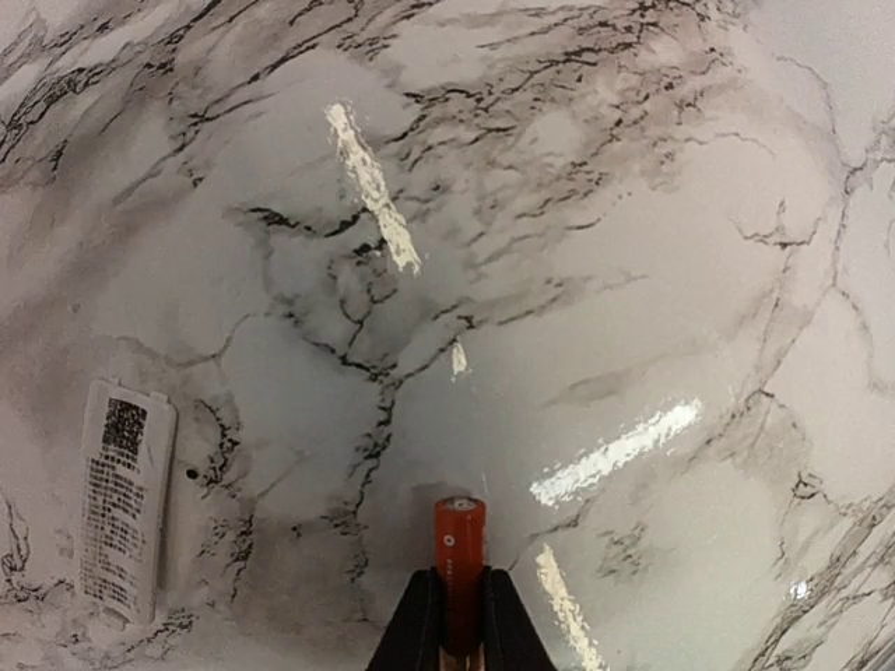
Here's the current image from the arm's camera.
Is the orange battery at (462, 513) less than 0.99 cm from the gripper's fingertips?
nope

